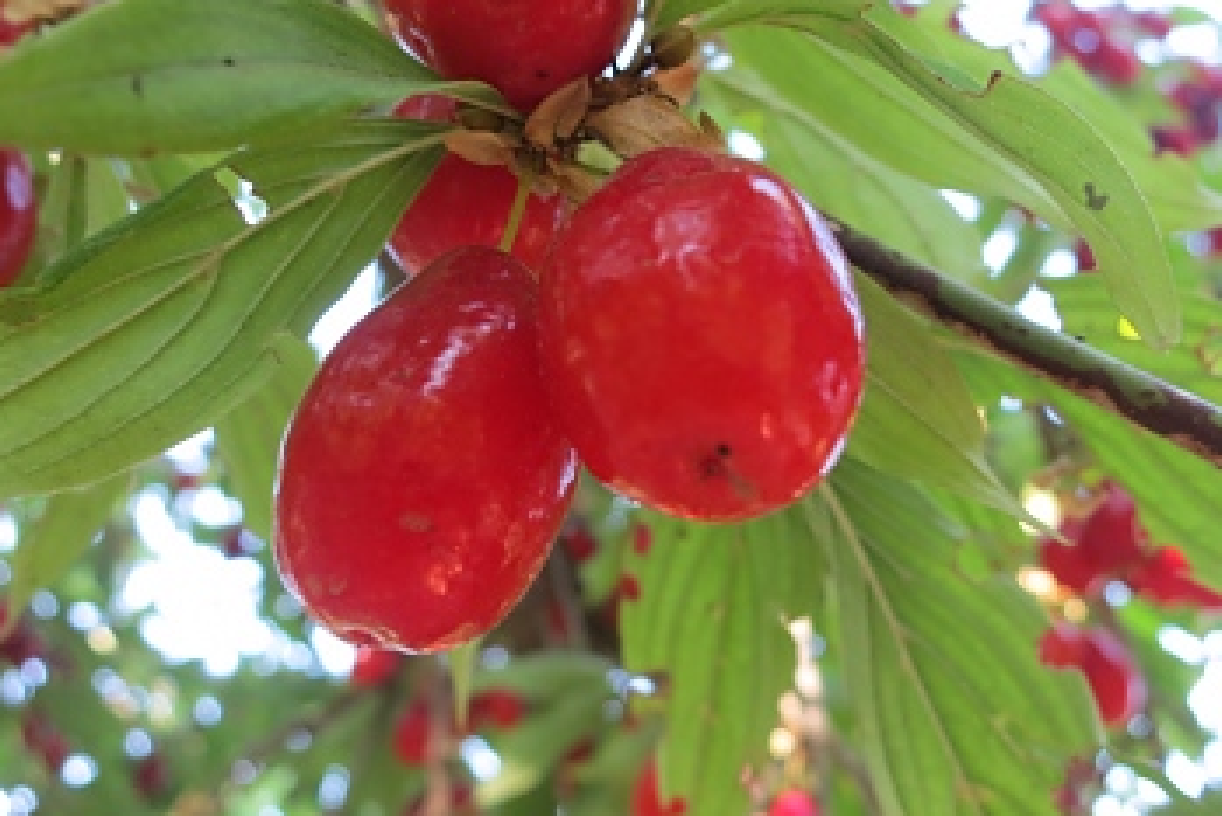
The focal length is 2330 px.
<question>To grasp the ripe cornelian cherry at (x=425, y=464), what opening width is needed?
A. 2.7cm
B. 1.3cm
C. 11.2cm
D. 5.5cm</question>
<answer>B. 1.3cm</answer>
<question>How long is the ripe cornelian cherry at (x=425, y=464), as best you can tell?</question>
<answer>1.9cm</answer>
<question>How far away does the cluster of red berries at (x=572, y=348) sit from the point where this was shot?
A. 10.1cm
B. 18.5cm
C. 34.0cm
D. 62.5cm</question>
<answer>A. 10.1cm</answer>
